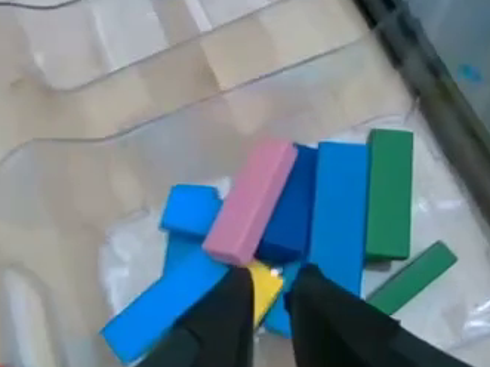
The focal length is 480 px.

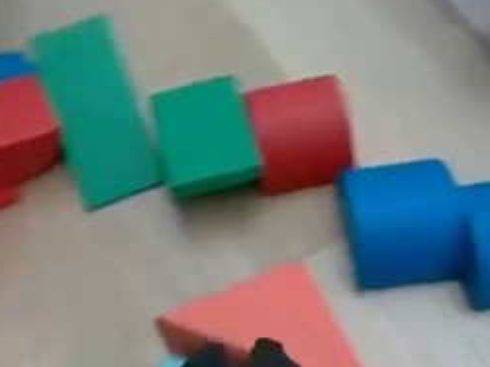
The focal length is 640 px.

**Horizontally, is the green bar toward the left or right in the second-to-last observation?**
Right.

